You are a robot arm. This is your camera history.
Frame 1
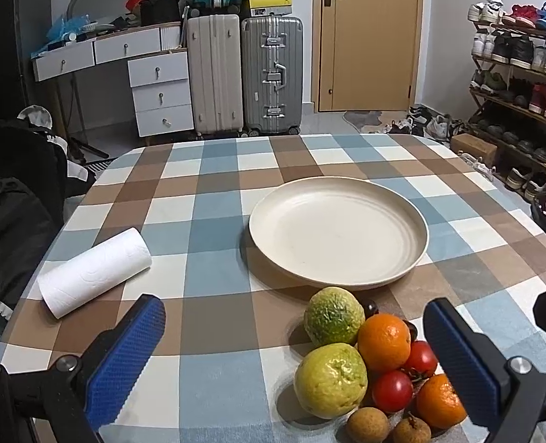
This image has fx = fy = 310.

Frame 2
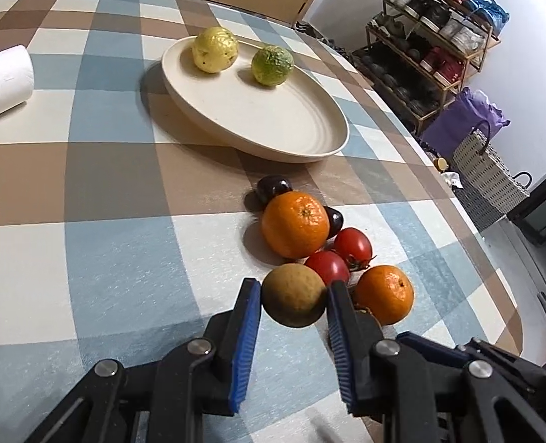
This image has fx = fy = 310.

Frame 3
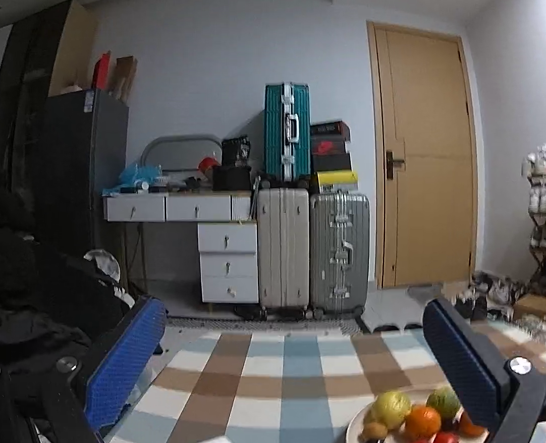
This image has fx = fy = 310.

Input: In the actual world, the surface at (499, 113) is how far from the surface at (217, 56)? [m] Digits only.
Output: 2.362
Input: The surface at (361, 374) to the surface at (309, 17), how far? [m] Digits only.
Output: 2.605
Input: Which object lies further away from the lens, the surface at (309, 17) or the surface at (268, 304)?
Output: surface at (309, 17)
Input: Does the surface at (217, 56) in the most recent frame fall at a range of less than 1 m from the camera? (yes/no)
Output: No.
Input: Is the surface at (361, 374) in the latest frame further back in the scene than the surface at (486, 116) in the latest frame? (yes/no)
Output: No.
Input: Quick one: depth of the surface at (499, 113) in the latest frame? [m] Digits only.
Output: 1.906
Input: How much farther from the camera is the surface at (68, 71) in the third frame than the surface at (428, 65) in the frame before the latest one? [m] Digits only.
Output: 0.650
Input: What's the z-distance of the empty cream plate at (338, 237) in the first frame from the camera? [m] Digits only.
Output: 0.342
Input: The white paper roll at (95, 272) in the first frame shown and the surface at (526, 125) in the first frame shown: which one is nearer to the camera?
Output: white paper roll at (95, 272) in the first frame shown
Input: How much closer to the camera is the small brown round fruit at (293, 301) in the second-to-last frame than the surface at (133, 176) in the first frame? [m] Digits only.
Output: 0.377
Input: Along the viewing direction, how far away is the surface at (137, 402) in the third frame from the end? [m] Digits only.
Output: 0.189
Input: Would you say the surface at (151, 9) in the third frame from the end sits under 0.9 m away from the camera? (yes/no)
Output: No.
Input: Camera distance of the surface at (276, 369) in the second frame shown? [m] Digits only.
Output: 0.153
